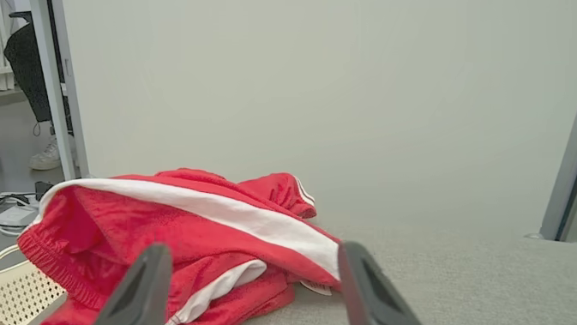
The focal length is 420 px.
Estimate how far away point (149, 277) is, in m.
0.092
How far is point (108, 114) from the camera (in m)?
0.930
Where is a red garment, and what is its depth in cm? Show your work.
Position in the image: (235, 233)
Edges: (40, 269), (335, 239)
Span in the image = sqrt((335 - 40)^2 + (269 - 239)^2) = 297 px
Physical span ≈ 22.2 cm
Distance from the camera = focal length * physical span / span in the image = 420 * 22.2 / 297 = 31.4 cm
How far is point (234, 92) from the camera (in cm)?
82.8
